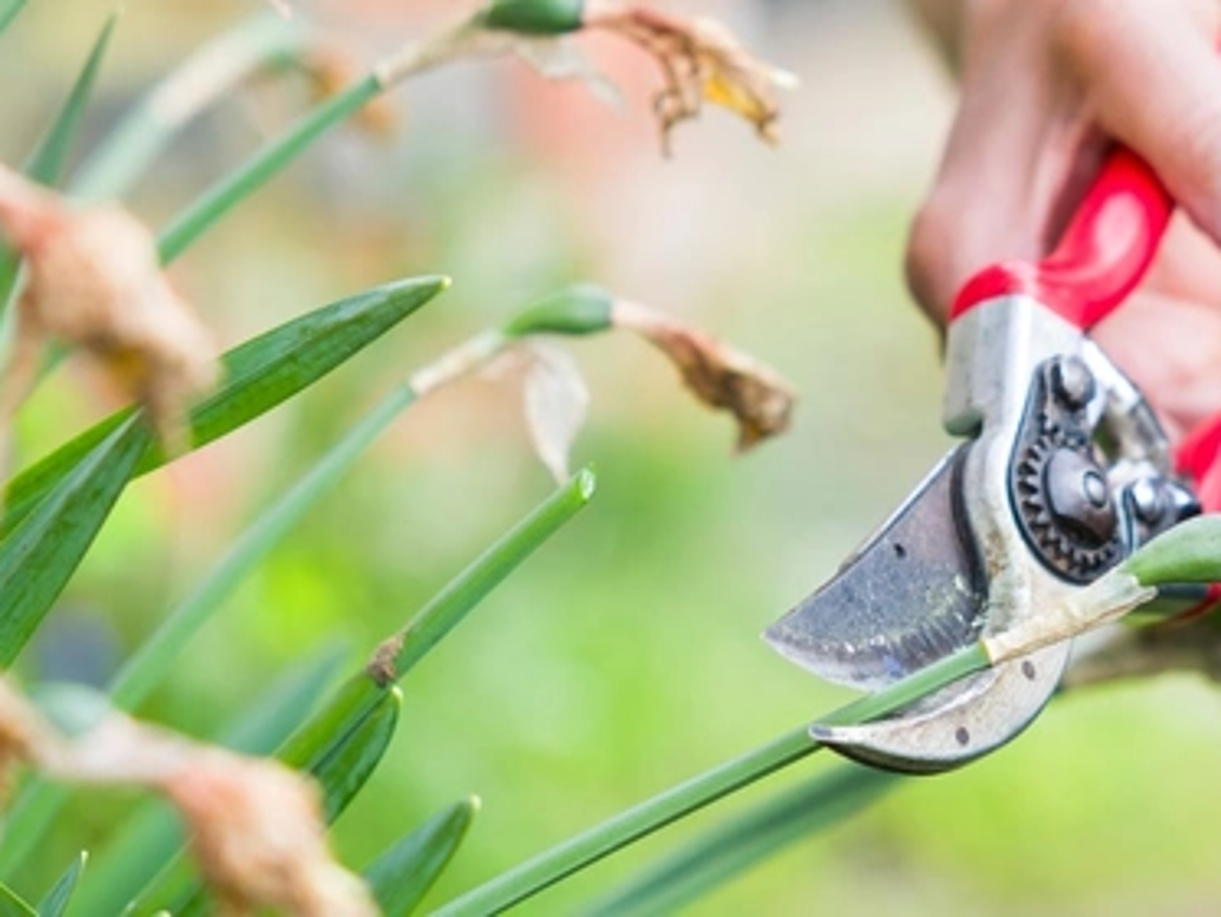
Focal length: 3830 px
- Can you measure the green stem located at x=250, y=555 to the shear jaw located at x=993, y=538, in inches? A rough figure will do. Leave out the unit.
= 6
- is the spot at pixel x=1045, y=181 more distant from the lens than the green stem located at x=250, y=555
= Yep.
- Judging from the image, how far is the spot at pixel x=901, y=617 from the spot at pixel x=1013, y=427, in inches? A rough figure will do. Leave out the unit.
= 2
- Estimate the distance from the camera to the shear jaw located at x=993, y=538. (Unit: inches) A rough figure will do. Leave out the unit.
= 28
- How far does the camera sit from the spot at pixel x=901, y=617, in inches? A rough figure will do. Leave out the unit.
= 28
